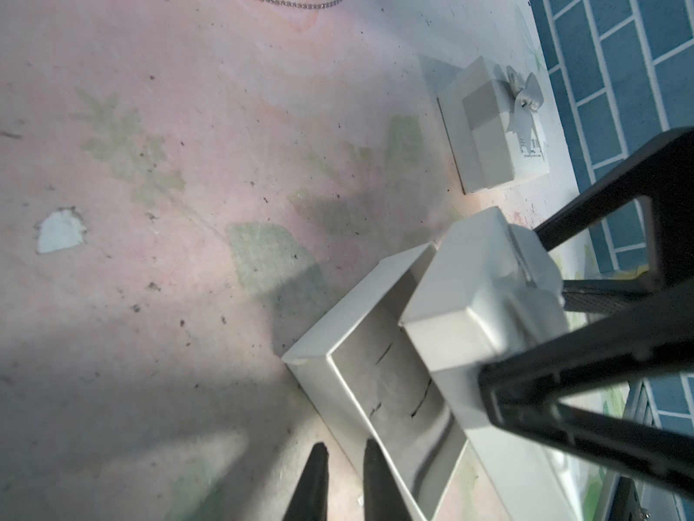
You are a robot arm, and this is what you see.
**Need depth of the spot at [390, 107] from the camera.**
It's 6.9 in away.

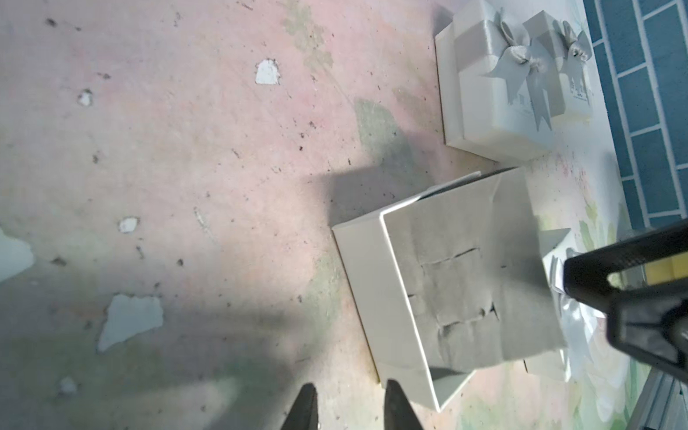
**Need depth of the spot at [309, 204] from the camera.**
It's 4.6 in away.

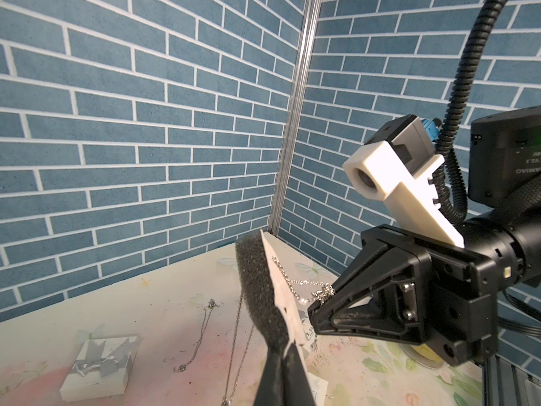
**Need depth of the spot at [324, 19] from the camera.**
It's 27.2 in away.

